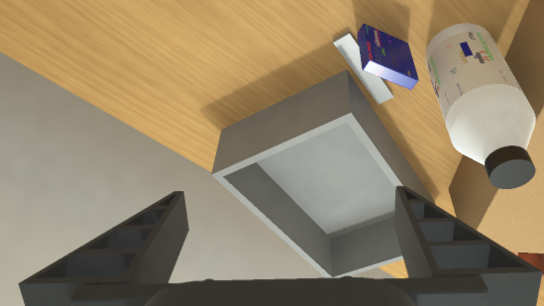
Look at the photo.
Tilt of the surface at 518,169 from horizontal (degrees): 0 deg
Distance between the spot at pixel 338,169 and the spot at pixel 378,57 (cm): 18.4 cm
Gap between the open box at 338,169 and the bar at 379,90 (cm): 0.6 cm
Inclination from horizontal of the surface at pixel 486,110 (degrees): 59 deg
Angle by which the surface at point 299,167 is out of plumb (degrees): 90 deg
